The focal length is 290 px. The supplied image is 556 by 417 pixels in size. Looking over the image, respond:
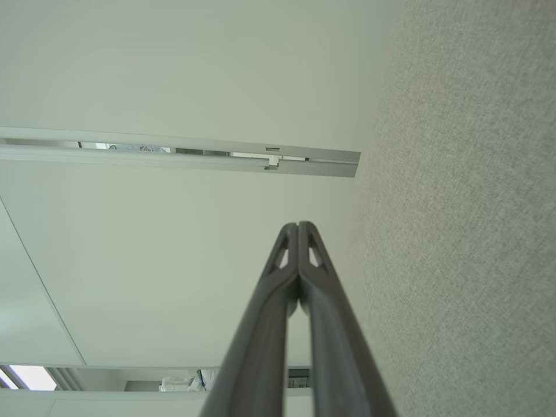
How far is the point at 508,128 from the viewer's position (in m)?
0.153

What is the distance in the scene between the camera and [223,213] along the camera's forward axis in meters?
0.869

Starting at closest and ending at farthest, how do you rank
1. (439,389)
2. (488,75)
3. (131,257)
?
(488,75) → (439,389) → (131,257)

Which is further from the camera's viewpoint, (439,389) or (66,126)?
(66,126)

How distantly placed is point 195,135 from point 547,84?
0.713m

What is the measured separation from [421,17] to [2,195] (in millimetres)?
1101

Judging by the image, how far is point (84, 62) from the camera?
2.128 ft

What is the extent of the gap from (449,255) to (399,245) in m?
0.068

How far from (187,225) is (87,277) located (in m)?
0.435

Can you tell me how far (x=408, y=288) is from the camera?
247mm

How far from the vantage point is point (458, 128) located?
194mm

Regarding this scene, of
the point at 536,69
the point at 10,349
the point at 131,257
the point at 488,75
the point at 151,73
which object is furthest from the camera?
the point at 10,349

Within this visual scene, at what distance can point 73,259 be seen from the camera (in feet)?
3.129

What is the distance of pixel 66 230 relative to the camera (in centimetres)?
89.6

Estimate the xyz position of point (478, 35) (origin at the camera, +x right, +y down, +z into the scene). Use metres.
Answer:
(0.132, -0.114, 0.178)

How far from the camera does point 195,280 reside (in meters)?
1.014

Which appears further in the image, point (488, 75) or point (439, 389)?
point (439, 389)

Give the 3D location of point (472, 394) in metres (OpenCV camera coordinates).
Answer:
(0.123, 0.118, 0.172)

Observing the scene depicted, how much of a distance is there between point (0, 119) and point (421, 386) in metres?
1.023

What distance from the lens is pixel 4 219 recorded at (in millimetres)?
860

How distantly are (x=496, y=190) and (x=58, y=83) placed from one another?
2.854ft

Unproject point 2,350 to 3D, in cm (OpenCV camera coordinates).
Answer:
(-118.1, 60.8, 120.8)
